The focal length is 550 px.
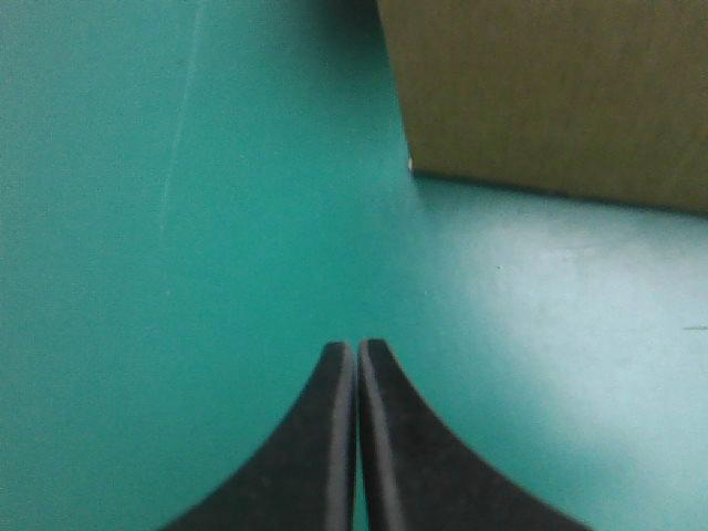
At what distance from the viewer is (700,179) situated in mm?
166

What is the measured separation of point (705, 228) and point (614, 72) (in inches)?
3.65

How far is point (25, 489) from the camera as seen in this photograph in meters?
0.236

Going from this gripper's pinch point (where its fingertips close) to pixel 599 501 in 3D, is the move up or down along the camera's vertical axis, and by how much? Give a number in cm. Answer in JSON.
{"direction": "down", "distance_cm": 5.4}

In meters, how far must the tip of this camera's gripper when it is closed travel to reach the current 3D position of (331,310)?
0.098

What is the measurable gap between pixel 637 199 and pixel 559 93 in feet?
0.238

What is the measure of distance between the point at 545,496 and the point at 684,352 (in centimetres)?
6.6

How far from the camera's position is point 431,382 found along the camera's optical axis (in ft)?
0.659

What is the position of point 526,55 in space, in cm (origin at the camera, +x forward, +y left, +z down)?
(12.9, -4.1, -4.3)

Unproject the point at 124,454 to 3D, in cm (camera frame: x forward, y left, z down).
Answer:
(22.8, 9.3, 8.9)

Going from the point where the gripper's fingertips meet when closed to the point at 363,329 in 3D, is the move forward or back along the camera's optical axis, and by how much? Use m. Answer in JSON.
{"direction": "forward", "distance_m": 0.093}

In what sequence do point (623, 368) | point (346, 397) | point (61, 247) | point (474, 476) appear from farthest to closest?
1. point (61, 247)
2. point (623, 368)
3. point (346, 397)
4. point (474, 476)

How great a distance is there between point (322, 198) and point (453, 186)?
0.054 m

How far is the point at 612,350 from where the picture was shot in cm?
18.8

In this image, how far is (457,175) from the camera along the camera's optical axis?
8.38 inches

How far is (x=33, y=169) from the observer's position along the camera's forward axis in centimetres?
27.5

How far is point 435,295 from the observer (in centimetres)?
20.8

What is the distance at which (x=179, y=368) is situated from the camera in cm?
23.0

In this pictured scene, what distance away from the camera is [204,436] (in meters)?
0.220

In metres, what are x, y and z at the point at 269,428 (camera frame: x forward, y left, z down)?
(0.214, 0.031, 0.074)

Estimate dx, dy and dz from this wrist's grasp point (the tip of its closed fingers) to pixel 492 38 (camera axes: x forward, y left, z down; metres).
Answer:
(0.006, -0.031, -0.077)

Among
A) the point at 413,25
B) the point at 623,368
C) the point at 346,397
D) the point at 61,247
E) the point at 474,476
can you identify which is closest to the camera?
the point at 474,476

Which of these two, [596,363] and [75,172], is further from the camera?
[75,172]

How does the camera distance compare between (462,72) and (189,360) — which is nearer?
(462,72)

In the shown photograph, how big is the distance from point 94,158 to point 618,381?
245 mm

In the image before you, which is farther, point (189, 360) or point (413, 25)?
point (189, 360)
